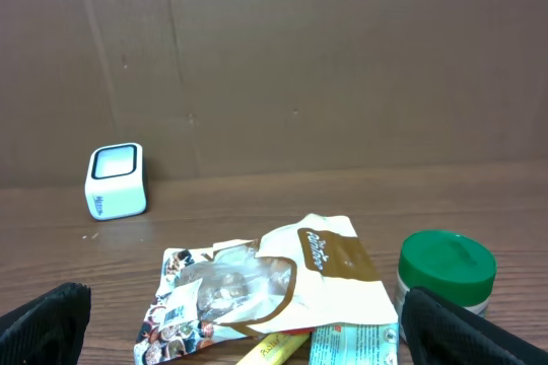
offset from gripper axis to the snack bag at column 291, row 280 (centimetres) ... right by 4 / down by 12
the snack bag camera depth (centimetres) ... 27
